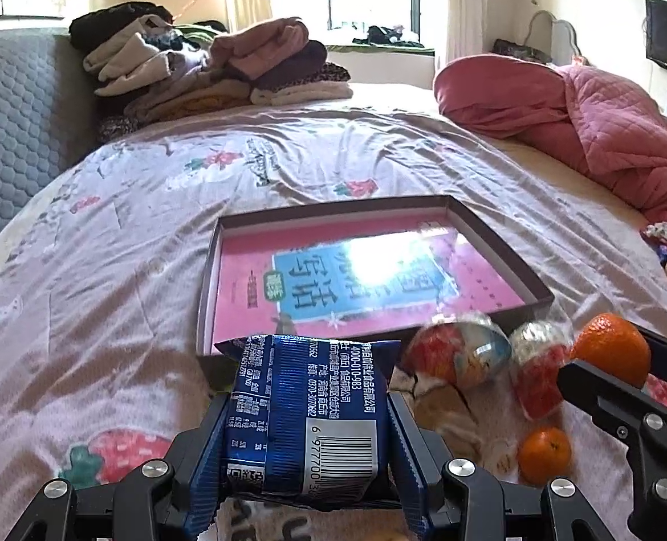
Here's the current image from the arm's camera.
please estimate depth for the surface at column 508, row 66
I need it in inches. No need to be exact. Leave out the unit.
30
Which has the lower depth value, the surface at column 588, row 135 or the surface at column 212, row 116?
surface at column 588, row 135
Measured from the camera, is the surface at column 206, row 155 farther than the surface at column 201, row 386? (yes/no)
Yes.
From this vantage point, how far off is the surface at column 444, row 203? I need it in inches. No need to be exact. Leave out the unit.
18
